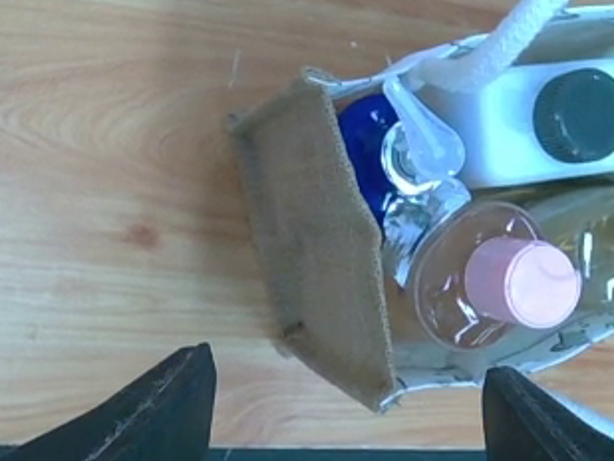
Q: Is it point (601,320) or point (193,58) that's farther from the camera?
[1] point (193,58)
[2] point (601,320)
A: 1
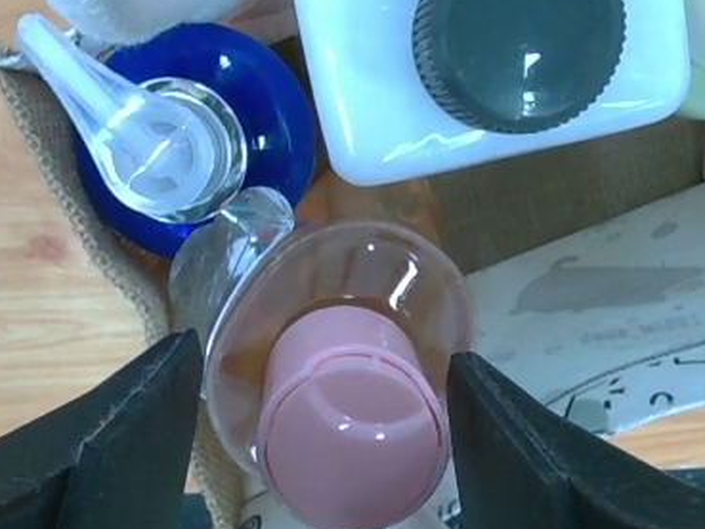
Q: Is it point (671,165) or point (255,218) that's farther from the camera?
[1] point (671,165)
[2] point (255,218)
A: 1
